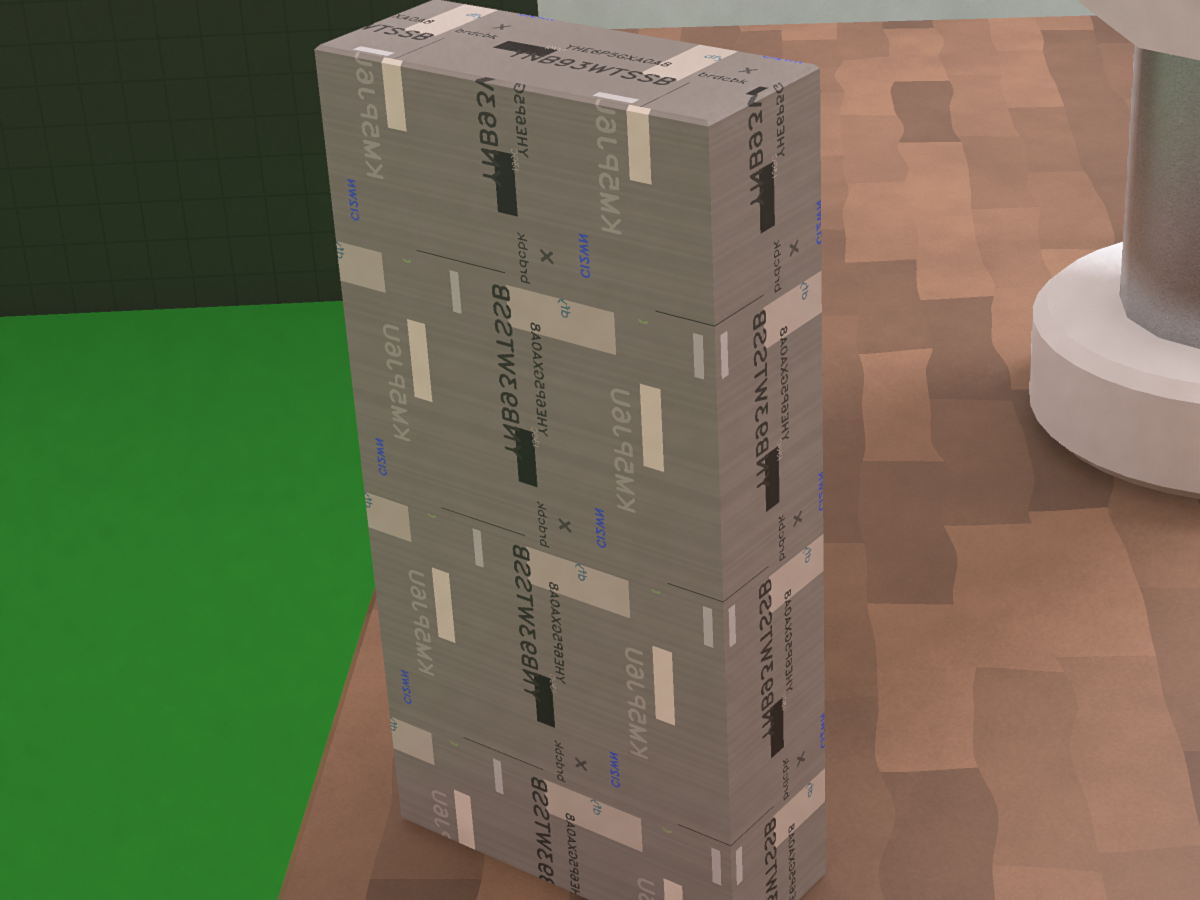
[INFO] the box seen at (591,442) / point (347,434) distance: 2397 mm.
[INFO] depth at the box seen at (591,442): 426 mm.
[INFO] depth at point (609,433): 422 mm.
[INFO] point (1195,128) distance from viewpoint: 602 mm.
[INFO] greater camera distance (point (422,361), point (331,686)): Point (331,686).
